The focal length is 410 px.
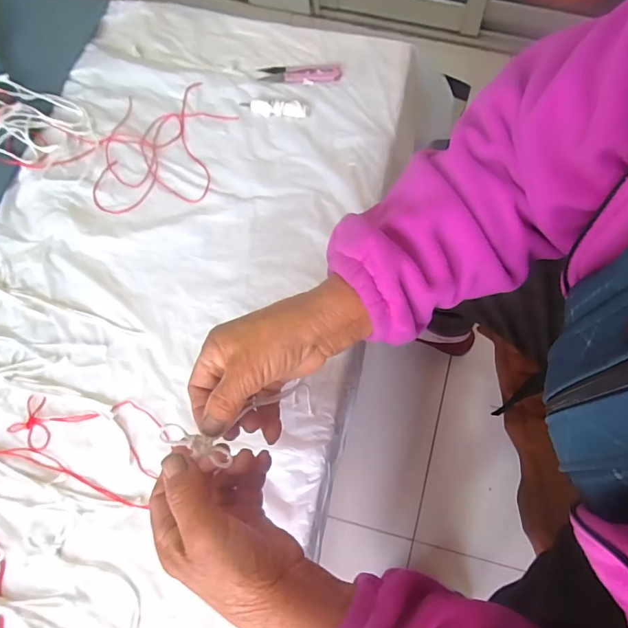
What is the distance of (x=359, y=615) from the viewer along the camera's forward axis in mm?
217

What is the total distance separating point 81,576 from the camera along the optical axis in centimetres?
36.6

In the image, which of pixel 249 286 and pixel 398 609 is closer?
pixel 398 609

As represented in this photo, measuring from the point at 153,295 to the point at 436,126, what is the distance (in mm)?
489

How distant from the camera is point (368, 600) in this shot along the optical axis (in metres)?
0.227

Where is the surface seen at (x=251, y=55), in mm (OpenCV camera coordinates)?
(-73, -328, 575)

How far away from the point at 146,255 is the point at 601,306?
0.432 meters

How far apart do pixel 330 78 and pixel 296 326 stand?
39.6 centimetres

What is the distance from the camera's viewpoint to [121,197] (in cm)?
50.9

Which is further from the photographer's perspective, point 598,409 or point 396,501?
point 396,501

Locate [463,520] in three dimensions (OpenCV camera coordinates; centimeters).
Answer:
(27.7, 38.0, 69.2)

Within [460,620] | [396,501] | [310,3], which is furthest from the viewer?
[310,3]

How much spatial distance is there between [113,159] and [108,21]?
22.6 centimetres

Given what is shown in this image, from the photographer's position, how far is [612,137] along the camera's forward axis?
0.687 feet

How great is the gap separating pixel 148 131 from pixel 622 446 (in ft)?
1.900

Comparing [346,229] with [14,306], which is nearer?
[346,229]

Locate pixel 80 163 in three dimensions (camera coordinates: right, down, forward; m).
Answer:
(-0.263, -0.170, 0.534)

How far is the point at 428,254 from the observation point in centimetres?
28.4

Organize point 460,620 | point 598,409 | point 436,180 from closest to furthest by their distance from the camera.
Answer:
1. point 598,409
2. point 460,620
3. point 436,180

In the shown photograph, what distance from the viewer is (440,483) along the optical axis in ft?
2.364

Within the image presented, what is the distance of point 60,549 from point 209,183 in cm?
38.8

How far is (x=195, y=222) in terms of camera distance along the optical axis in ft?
1.580

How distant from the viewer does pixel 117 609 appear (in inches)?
13.94
